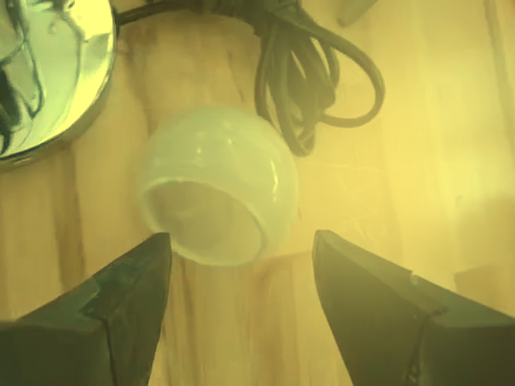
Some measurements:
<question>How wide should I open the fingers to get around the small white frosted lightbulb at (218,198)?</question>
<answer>~54 mm</answer>
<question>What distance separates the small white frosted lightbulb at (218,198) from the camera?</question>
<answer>~112 mm</answer>
